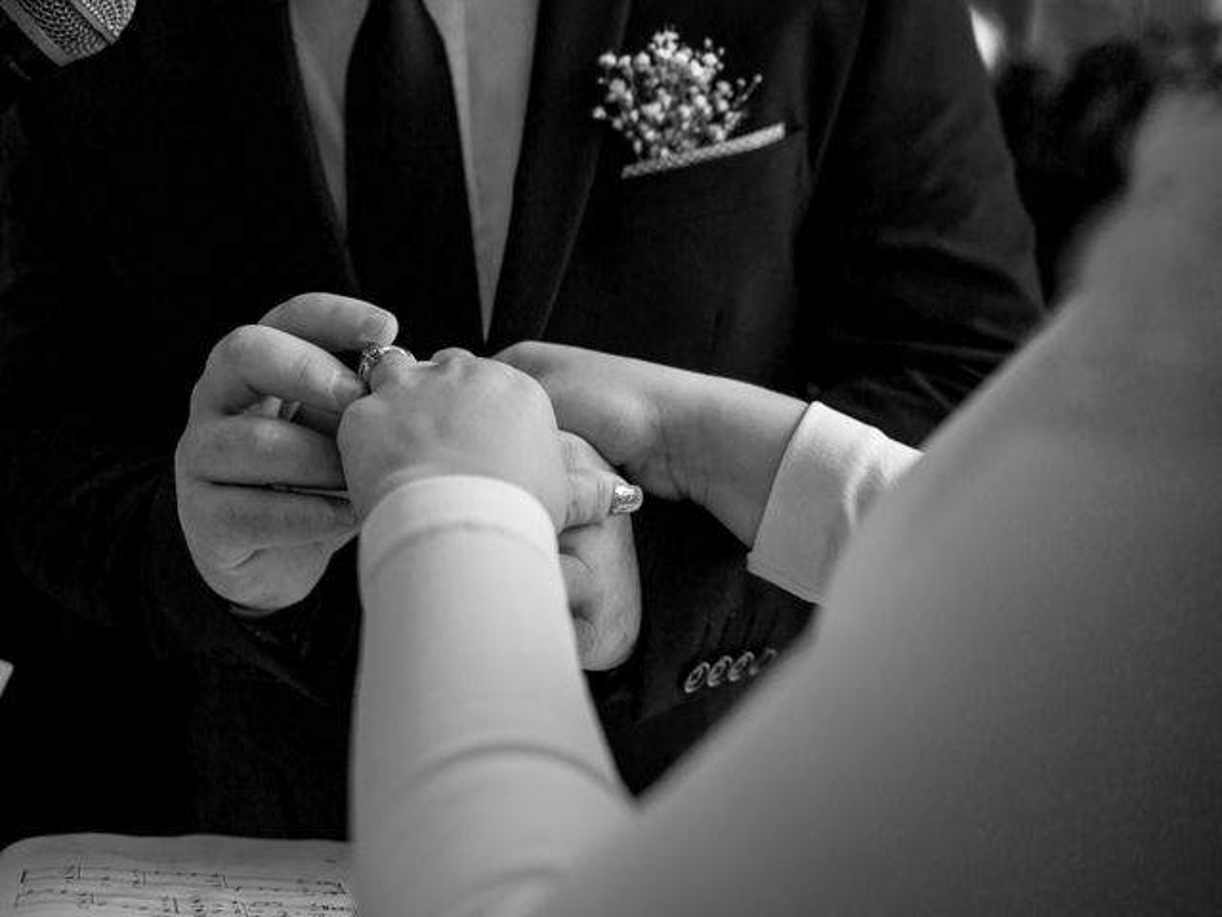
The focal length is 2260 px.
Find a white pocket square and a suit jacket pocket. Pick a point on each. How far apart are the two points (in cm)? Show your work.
White pocket square: at (709, 151), depth ≈ 115.0 cm
Suit jacket pocket: at (711, 184), depth ≈ 115.1 cm
Offset in the image plane ≈ 1.6 cm
Depth offset = 115.1 - 115.0 = 0.1 cm
Total distance = sqrt(offset in the image plane^2 + depth offset^2) = sqrt(1.6^2 + 0.1^2) = 1.6 cm
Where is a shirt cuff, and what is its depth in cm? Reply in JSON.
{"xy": [821, 497], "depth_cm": 100.1}
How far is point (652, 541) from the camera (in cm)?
108.9
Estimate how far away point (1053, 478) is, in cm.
60.8
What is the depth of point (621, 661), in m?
1.093
